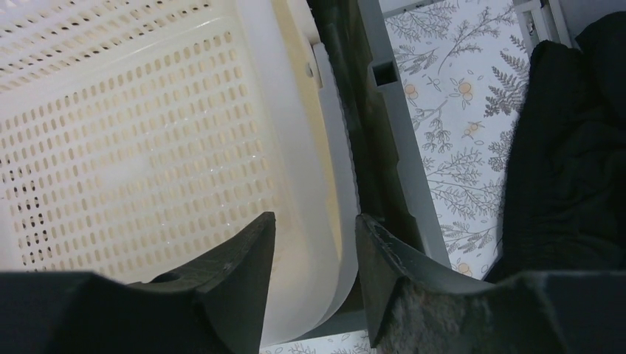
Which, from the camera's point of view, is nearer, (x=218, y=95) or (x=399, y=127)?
(x=399, y=127)

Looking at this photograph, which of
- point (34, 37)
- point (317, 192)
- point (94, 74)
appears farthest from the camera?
point (94, 74)

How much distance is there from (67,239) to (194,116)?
167 millimetres

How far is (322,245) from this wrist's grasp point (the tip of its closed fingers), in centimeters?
1.4

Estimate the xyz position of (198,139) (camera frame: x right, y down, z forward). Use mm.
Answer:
(-98, -35, 265)

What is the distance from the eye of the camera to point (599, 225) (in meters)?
0.28

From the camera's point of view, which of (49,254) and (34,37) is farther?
(49,254)

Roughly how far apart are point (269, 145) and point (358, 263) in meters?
0.14

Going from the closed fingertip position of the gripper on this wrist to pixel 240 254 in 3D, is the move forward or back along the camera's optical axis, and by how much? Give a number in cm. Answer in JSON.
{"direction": "back", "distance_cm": 5.7}

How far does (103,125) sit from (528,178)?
1.320 feet

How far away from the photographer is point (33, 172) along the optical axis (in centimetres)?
28.9

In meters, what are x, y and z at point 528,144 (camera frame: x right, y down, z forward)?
(0.213, -0.036, 0.318)

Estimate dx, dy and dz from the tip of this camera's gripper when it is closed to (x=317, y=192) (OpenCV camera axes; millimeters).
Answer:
(2, -13, 2)

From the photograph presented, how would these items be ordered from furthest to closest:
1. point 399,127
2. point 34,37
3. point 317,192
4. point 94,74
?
point 94,74
point 34,37
point 399,127
point 317,192

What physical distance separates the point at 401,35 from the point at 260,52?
0.25 m

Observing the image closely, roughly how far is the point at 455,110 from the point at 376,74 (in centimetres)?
18.5

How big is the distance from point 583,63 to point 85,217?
1.623ft

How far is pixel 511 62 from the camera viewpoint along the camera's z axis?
336 millimetres

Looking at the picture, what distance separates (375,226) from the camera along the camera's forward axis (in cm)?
12.3

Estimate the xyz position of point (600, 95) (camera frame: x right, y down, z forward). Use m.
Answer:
(0.261, -0.079, 0.290)

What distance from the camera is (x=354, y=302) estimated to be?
193mm

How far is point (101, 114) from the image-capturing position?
0.28 meters

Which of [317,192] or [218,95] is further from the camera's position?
[218,95]

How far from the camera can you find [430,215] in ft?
0.62

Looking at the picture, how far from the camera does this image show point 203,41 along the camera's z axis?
0.26 metres

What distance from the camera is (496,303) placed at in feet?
0.13

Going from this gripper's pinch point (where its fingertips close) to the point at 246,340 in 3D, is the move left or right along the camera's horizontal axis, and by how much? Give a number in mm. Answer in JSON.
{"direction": "left", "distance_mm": 20}
